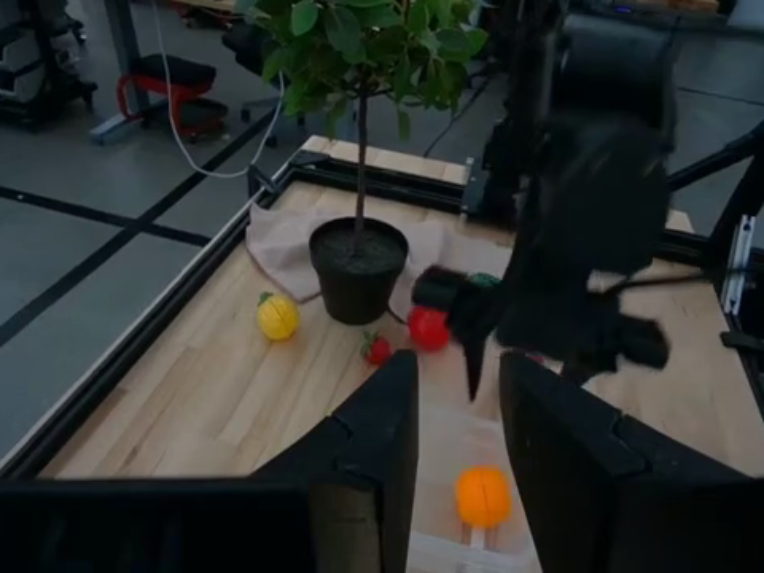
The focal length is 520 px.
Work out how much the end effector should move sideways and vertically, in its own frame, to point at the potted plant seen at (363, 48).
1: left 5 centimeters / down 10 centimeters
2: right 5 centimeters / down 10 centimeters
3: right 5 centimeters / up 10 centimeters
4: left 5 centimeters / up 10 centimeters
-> 4
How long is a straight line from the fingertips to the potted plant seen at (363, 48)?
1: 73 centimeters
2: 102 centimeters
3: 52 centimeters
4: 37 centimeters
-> 4
